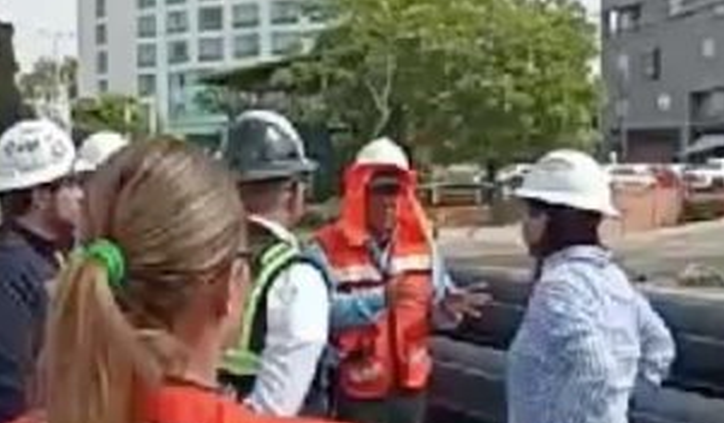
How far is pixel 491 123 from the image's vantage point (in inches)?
1753

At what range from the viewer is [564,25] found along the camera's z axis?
45.8 metres

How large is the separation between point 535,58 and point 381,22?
163 inches

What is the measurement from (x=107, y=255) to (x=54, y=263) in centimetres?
239

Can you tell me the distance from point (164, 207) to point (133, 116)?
50.0 metres

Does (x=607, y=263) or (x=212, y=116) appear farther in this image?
(x=212, y=116)

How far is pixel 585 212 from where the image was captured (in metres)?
4.11

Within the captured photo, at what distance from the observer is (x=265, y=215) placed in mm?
4371

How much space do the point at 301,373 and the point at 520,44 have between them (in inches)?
1598

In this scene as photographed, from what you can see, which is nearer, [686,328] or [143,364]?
[143,364]

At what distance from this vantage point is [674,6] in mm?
80164

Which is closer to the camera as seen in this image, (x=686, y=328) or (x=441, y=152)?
(x=686, y=328)

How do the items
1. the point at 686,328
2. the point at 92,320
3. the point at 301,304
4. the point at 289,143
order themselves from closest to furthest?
the point at 92,320 < the point at 301,304 < the point at 289,143 < the point at 686,328

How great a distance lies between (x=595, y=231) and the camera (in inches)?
164

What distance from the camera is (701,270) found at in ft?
90.7

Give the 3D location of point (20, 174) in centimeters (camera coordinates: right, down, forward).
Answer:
(-91, -10, 445)

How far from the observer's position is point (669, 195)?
43.5m

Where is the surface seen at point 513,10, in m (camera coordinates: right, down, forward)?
(3.94, -5.25, 45.01)

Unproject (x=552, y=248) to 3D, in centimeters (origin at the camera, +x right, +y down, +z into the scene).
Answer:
(46, 9, 416)

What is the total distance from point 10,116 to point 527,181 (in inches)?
186

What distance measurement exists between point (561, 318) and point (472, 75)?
130ft

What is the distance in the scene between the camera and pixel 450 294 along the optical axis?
669cm

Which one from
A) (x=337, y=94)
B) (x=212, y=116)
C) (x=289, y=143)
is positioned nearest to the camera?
(x=289, y=143)
